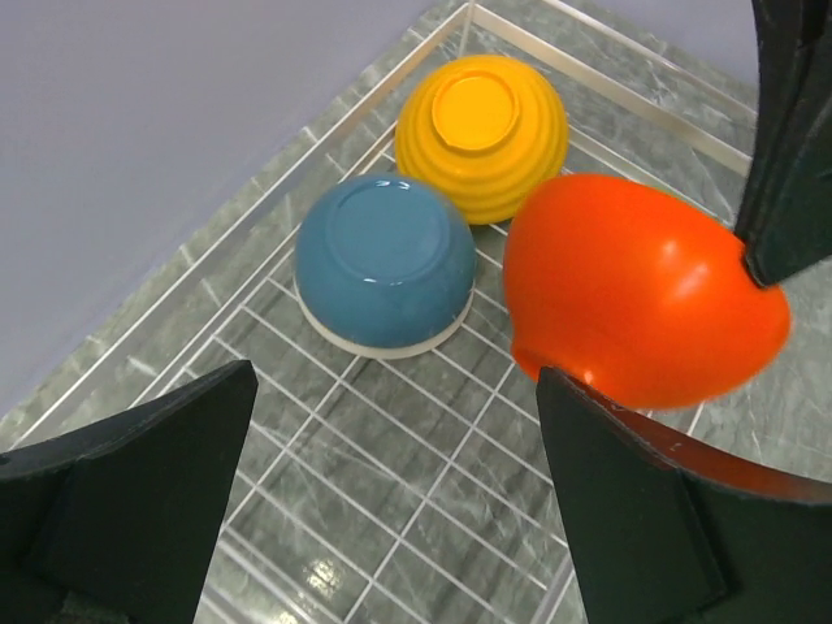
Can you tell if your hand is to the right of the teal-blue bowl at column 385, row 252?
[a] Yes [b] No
[a]
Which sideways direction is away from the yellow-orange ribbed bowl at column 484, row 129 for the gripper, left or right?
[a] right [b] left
[b]
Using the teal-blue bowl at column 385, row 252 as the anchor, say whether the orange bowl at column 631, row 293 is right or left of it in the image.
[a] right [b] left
[a]
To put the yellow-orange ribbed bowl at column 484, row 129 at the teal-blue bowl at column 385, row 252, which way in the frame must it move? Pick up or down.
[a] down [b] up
[a]
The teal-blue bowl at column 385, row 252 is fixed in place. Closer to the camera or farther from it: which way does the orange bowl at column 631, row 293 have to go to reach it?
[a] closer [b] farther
[b]
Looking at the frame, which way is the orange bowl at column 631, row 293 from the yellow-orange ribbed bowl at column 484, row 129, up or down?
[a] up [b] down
[b]
